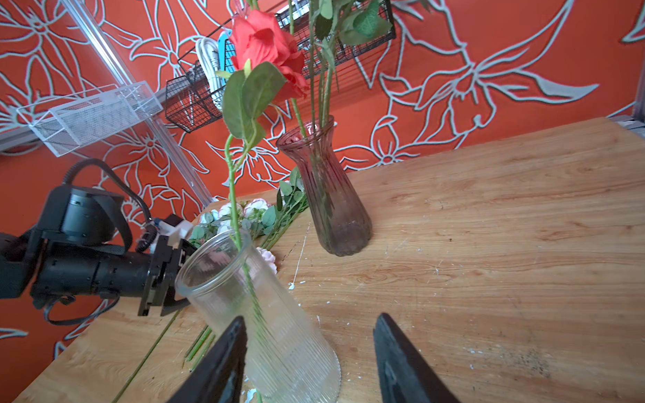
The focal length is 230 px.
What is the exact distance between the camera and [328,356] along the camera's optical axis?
0.878 ft

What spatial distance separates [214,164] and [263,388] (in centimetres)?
78.8

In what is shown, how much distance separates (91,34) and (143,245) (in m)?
0.759

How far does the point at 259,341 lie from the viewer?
202 millimetres

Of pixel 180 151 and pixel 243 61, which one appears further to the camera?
pixel 180 151

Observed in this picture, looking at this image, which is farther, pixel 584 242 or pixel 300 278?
pixel 300 278

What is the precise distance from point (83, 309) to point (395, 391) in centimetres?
87.5

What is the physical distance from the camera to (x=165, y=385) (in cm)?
35.5

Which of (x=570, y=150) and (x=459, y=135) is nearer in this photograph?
(x=570, y=150)

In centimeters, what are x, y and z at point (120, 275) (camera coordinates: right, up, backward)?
(-26.4, -9.0, -29.4)

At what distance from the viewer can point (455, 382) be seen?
240 mm

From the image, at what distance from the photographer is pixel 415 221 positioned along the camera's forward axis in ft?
1.400

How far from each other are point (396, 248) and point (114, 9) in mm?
958

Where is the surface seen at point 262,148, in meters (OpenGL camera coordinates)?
(-0.199, 0.166, -0.754)

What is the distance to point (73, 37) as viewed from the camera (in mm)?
631

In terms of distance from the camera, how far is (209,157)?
2.778 feet

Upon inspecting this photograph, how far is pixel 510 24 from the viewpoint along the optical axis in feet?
1.438

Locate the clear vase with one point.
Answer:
(268, 316)
